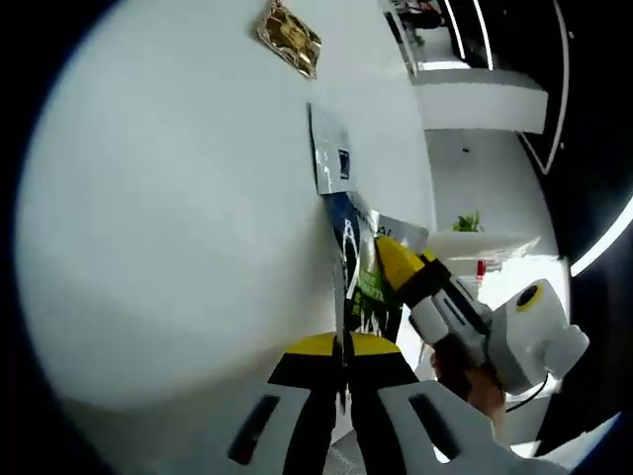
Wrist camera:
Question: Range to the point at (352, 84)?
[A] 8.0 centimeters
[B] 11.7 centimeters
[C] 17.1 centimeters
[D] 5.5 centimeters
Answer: [C] 17.1 centimeters

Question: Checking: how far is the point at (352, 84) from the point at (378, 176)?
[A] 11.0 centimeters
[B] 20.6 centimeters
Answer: [A] 11.0 centimeters

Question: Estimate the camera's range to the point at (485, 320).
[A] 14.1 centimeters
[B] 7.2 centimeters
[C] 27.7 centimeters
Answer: [A] 14.1 centimeters

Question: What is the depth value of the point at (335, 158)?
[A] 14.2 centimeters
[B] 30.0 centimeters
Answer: [A] 14.2 centimeters

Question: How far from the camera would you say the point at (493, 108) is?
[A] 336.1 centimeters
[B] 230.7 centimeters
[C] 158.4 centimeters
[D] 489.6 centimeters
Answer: [C] 158.4 centimeters

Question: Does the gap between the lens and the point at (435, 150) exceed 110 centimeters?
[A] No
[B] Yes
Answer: [B] Yes

